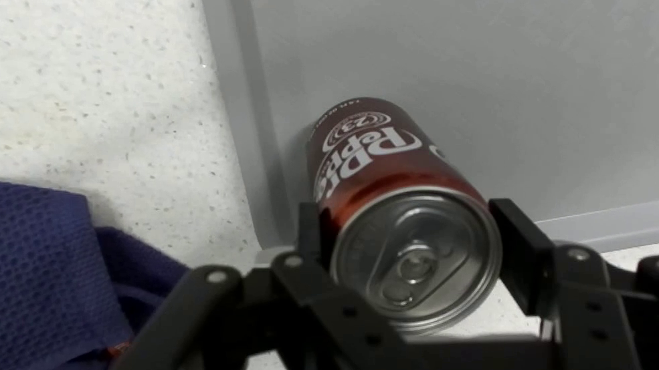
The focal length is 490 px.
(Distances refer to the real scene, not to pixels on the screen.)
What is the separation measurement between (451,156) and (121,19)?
0.184 m

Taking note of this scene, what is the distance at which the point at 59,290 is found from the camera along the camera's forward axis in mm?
239

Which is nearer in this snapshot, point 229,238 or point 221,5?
point 221,5

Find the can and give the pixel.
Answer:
[374, 148]

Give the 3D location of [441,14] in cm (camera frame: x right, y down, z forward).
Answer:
(5.5, -8.4, 24.1)

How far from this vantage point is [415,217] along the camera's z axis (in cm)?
14.7

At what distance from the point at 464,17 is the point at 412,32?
2.7 cm

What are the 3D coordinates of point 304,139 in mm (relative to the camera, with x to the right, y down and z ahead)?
(-13, -24, 261)

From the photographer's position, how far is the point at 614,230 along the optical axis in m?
0.307

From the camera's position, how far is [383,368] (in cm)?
7.9

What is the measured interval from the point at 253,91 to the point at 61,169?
0.113m

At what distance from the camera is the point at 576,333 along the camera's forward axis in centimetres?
8.7

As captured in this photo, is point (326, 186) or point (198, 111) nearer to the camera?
point (326, 186)

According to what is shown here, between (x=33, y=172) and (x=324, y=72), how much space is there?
16.2 centimetres

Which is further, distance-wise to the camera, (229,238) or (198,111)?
(229,238)

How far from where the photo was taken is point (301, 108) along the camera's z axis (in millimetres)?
253

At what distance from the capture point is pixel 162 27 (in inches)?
9.03

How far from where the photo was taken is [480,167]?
0.923 feet
